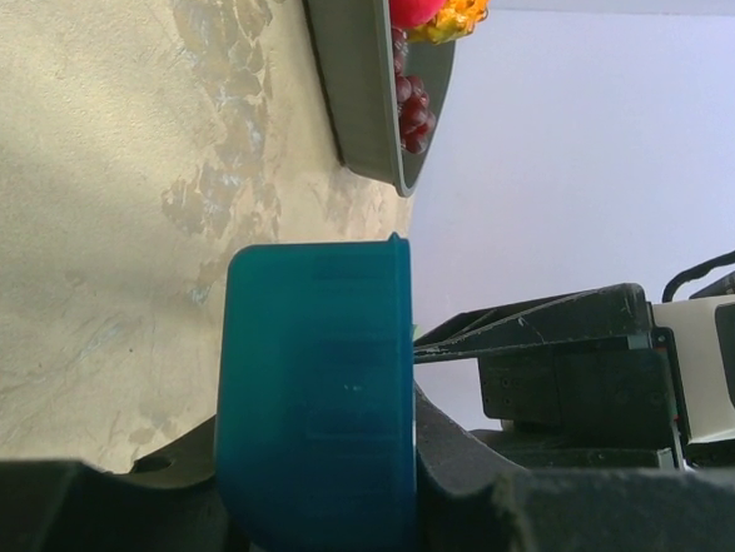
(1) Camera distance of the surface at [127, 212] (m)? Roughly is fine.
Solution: 0.21
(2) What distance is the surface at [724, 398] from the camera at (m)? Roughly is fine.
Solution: 0.19
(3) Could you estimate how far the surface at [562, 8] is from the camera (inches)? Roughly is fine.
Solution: 33
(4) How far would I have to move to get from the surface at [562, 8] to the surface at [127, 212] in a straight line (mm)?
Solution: 877
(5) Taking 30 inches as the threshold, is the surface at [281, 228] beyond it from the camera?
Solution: no
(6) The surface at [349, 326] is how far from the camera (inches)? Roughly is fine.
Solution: 3
